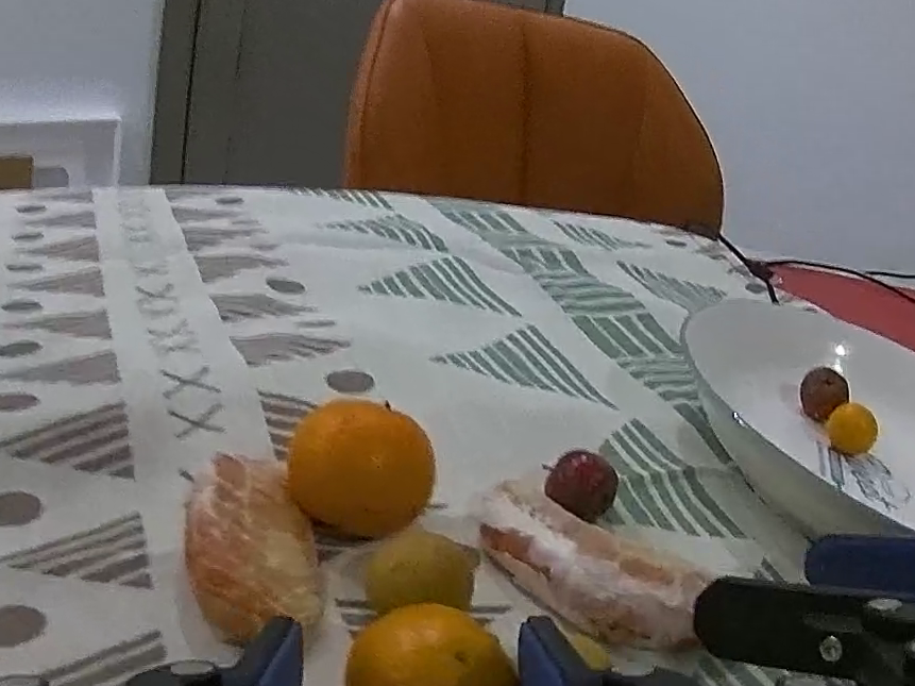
Prompt: To lose sight of the small yellow fruit at pixel 850,430 as quickly as possible by panning, which way should the camera go, right or left?
Response: Left.

Prompt: Suppose a hand passes sideways just in front of the lens, blocking the small yellow fruit at pixel 850,430 later than the dark red fruit at pixel 579,482. From which side, left or right, did it enter?
Response: Left.

Prompt: Scanning the photo from the right edge inward, does the small orange fruit at pixel 360,463 show up later than the dark red fruit at pixel 579,482?
Response: Yes.

